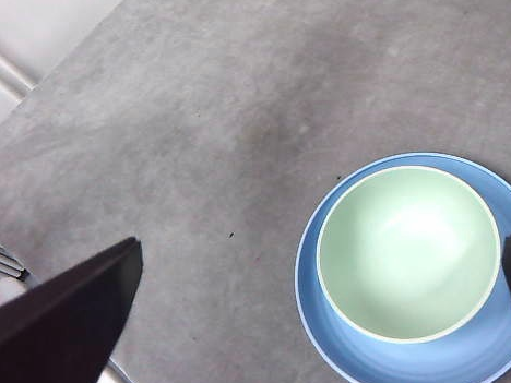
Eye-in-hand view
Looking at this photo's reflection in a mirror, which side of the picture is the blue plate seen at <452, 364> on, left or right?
left

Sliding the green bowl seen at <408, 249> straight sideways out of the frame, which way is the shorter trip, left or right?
right

